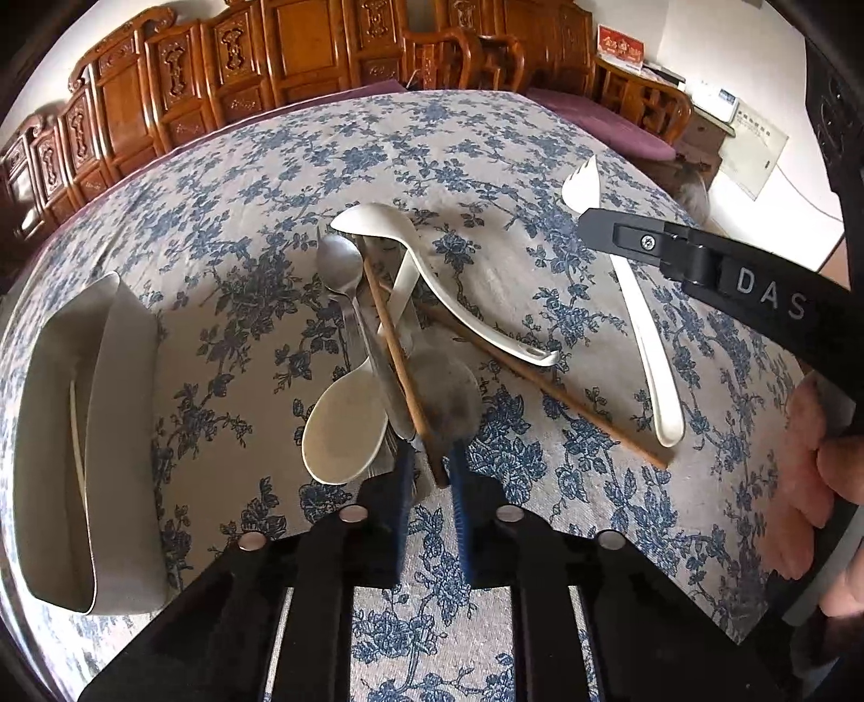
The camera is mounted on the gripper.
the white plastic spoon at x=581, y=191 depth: 5 inches
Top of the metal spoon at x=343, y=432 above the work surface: 1 inch
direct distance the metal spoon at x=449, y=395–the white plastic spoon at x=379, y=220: 4 inches
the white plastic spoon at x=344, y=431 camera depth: 5 inches
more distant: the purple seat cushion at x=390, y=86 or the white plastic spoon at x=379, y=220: The purple seat cushion
